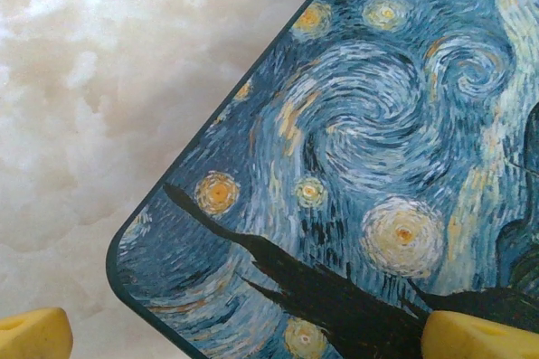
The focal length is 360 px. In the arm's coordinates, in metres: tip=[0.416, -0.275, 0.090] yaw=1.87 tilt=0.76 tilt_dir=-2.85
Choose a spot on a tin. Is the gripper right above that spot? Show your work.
Tin: at (349, 187)
Going straight down, the gripper lands at: (246, 328)
Offset right in the picture ≈ 0.030 m
Offset up in the picture ≈ 0.040 m
Picture right, in the arm's axes = (cos(yaw), sin(yaw)) = (cos(1.87), sin(1.87)) = (-0.295, 0.956)
Picture up, in the arm's axes = (-sin(yaw), cos(yaw)) = (-0.956, -0.295)
Move = offset right * picture right + offset up * picture up = 0.030 * (-0.295, 0.956) + 0.040 * (-0.956, -0.295) = (-0.047, 0.017) m
Target = tip + move = (0.416, -0.275) + (-0.047, 0.017) = (0.369, -0.258) m
Length of the move = sqrt((-0.047)^2 + 0.017^2) = 0.050 m
Lined up (within 0.02 m)? 0.050 >= 0.02, so no
